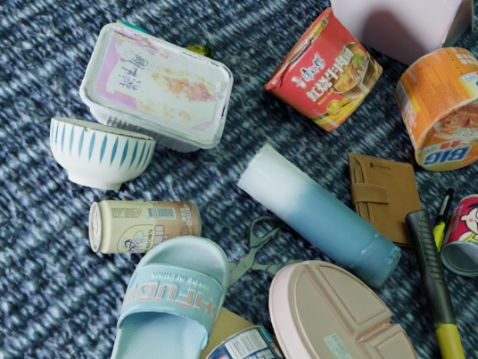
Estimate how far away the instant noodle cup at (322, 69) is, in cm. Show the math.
Edge pixels: (332, 8), (268, 91)
Actual span ≈ 13.8 cm
Apparent span = sqrt((332 - 268)^2 + (91 - 8)^2) = 105 px
Focal length ≈ 820 px
Distance = focal length * actual span / apparent span = 820 * 13.8 / 105 = 107.8 cm
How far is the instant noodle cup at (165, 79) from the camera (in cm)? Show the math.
Edge pixels: (87, 64), (226, 117)
Actual span ≈ 18.2 cm
Apparent span = sqrt((226 - 87)^2 + (117 - 64)^2) = 149 px
Distance = focal length * actual span / apparent span = 820 * 18.2 / 149 = 100.2 cm
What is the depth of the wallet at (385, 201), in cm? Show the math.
Edge pixels: (403, 162), (403, 248)
Actual span ≈ 11.4 cm
Apparent span = 248 - 162 = 86 px
Distance = focal length * actual span / apparent span = 820 * 11.4 / 86 = 108.7 cm
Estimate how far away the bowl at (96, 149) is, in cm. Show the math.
Edge pixels: (49, 134), (151, 158)
Actual span ≈ 11.7 cm
Apparent span = sqrt((151 - 49)^2 + (158 - 134)^2) = 105 px
Distance = focal length * actual span / apparent span = 820 * 11.7 / 105 = 91.4 cm
